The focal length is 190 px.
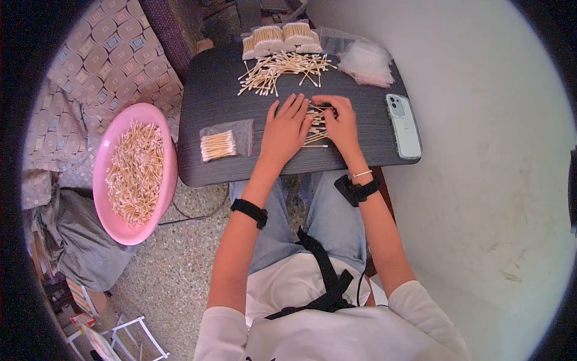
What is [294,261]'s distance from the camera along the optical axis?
1.314 ft

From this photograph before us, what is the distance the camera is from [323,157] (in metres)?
0.368

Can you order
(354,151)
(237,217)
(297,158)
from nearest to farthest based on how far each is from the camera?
(237,217)
(354,151)
(297,158)

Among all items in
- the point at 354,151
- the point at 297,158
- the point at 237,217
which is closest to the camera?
the point at 237,217

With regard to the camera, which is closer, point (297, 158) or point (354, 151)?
point (354, 151)

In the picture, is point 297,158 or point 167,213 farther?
point 167,213

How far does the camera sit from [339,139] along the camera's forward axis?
330 millimetres

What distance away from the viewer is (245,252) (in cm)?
28.0

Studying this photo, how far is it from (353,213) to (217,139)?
336mm

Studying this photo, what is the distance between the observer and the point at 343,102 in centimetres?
33.0

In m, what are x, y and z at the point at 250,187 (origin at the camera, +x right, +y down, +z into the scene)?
(-0.089, -0.006, 0.310)

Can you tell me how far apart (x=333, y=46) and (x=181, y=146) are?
45.4 centimetres

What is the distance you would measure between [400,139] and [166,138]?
0.516 m

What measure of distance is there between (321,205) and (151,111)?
48.5cm

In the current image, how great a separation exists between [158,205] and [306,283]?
1.139 feet

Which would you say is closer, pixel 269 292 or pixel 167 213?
pixel 269 292

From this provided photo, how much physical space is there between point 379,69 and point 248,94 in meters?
0.334

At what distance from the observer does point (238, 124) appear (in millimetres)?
340

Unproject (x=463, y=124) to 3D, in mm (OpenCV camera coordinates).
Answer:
(423, -174, 319)

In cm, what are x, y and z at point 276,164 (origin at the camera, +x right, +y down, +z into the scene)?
(-4.4, -4.5, 31.4)

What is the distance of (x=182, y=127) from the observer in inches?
13.16

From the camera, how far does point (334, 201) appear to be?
41.5 centimetres

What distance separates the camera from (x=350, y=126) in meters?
0.322
